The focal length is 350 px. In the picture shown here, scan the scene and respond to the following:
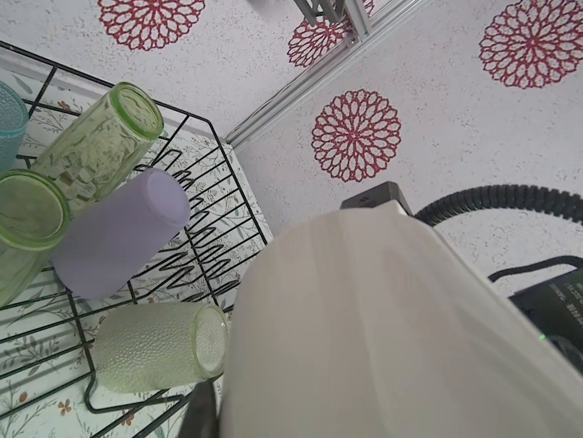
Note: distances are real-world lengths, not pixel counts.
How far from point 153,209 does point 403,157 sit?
26.27 inches

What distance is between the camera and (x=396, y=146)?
83.9 cm

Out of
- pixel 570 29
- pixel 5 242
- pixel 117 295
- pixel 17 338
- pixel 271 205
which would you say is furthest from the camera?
pixel 271 205

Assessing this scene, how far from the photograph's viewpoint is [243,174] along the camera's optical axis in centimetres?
90.2

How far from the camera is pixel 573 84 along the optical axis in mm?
725

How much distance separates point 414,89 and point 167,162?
1.851 ft

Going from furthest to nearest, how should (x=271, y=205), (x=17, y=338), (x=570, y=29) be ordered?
(x=271, y=205) > (x=570, y=29) > (x=17, y=338)

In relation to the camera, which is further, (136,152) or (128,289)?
(128,289)

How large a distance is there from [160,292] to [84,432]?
0.184 m

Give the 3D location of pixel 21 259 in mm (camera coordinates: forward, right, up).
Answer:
(224, -193, -27)

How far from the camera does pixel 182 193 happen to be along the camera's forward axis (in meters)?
0.334

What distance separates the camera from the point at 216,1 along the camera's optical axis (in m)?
0.548

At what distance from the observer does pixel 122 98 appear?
0.305 meters

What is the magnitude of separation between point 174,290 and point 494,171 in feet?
2.175

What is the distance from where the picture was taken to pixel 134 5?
1.558ft

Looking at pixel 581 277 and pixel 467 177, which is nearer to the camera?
pixel 581 277

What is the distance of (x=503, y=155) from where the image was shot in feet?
2.516

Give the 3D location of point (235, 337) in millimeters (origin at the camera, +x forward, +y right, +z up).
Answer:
(91, -15, -29)

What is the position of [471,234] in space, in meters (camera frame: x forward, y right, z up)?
(0.794, 0.360, -0.027)

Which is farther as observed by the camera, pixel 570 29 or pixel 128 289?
pixel 570 29

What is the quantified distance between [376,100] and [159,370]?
2.440 ft

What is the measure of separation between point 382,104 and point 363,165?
138 millimetres

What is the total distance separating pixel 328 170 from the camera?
2.954 ft
